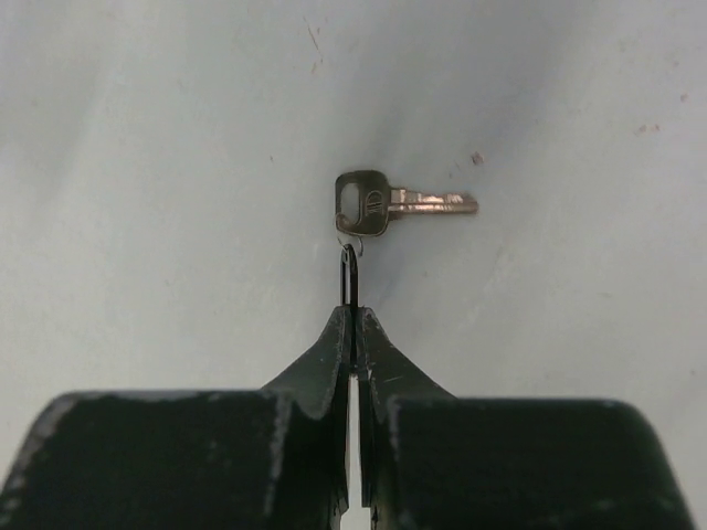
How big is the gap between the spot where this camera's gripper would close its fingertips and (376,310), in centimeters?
2.5

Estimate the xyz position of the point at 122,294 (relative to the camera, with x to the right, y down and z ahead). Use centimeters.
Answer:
(-9.8, 1.1, 17.8)

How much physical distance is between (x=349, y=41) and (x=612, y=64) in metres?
0.09

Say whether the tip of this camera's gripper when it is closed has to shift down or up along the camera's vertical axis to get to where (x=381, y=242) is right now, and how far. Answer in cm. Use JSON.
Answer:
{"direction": "up", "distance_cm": 2.7}

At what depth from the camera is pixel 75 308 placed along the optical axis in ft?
0.59

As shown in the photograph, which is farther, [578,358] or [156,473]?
[578,358]

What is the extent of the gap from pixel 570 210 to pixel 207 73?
0.14m

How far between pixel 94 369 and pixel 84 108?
0.11 metres

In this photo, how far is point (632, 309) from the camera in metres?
0.17

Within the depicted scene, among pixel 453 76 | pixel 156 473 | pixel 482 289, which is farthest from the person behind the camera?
pixel 482 289

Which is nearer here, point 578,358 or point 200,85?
point 200,85

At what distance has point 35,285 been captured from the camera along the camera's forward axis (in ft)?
0.59

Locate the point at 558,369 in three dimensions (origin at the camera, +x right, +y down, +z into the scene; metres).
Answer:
(0.082, 0.041, 0.176)

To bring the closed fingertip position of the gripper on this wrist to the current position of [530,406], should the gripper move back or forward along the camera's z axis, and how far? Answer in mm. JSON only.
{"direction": "back", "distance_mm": 116}

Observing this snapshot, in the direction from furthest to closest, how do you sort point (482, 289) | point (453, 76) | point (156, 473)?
point (482, 289) > point (453, 76) > point (156, 473)

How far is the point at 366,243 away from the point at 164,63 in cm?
9.7

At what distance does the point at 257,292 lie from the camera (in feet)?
0.57

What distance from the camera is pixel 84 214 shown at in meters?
0.17

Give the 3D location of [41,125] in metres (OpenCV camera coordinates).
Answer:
(-0.119, -0.054, 0.160)

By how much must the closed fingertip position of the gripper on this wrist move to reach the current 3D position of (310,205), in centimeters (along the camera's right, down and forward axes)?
(-1.7, -4.0, 1.4)

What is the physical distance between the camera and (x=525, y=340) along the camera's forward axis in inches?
6.82

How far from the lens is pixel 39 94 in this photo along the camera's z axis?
0.16 metres

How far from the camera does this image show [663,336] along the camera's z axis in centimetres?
16.9

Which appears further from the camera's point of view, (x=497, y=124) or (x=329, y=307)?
(x=329, y=307)

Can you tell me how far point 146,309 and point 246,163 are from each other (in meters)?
0.08

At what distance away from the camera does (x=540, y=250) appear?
16.3 cm

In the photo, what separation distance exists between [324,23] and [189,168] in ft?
0.23
